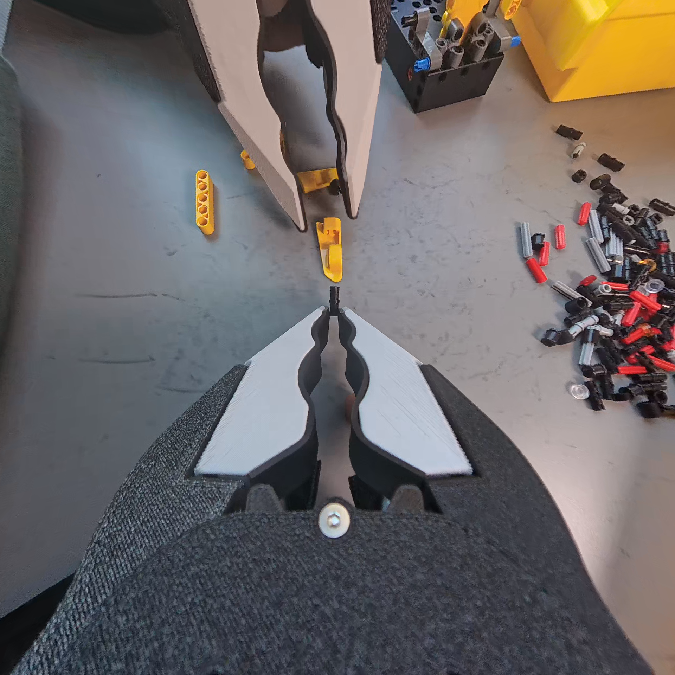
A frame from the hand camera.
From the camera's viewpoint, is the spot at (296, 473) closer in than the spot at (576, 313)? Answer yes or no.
yes
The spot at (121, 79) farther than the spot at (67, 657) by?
6.1 inches
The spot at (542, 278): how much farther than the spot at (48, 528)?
1.6 inches
